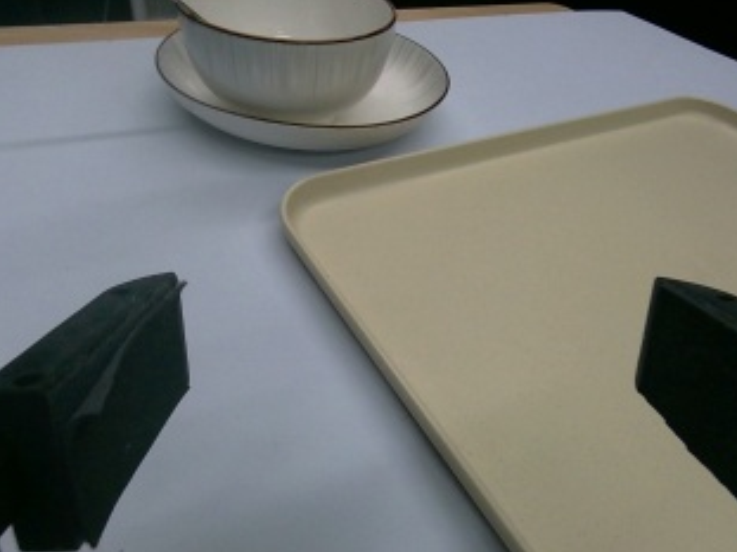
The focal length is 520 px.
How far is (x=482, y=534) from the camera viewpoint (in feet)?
0.521

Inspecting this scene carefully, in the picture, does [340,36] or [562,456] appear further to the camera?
[340,36]

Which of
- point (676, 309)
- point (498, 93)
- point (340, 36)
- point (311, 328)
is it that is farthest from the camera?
point (498, 93)

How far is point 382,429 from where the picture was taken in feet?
0.591

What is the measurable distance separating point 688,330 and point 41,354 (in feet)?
0.313

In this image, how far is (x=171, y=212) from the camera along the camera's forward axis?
0.250m

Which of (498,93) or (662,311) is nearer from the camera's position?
(662,311)

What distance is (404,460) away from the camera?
0.568ft

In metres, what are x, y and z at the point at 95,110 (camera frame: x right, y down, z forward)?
(-0.166, -0.101, 0.309)

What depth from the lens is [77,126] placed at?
0.294 m

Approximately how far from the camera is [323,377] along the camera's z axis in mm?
193

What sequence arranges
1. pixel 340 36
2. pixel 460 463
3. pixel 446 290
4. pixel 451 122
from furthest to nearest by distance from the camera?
pixel 451 122 > pixel 340 36 > pixel 446 290 > pixel 460 463

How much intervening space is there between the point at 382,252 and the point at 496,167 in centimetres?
11.3

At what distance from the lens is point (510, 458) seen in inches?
7.00

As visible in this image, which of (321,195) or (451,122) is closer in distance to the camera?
(321,195)

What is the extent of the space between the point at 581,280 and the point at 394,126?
127mm

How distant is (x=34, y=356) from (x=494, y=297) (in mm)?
197

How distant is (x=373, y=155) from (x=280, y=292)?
125 millimetres

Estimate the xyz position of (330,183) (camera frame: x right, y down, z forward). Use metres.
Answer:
(-0.020, -0.048, 0.265)

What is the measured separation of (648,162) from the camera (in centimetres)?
34.6

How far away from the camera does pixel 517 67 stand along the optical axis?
1.474 feet

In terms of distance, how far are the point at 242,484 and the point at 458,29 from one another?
0.477 meters

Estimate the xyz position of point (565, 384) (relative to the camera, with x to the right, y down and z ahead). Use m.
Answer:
(0.078, 0.043, 0.204)
